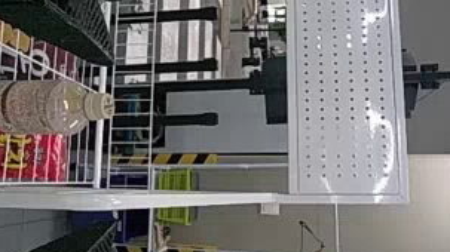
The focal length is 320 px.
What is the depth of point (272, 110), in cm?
157.3
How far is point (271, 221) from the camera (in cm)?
214.2
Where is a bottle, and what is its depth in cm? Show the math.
Location: (36, 107)
Endpoints: (51, 80), (51, 132)
Apparent span = 132 − 80 = 52 px
Real span ≈ 5.8 cm
Depth = focal length × real span / apparent span = 320 × 5.8 / 52 = 35.7 cm
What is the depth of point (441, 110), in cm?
254.2
